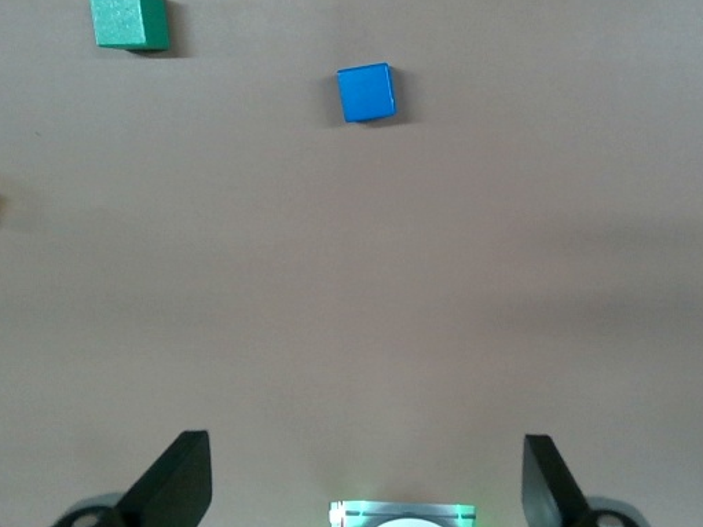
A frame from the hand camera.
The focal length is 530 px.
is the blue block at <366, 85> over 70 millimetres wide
No.
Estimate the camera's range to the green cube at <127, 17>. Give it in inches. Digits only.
19.4
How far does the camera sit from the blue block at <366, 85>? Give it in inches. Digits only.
19.7
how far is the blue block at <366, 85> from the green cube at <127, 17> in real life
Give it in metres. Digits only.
0.232
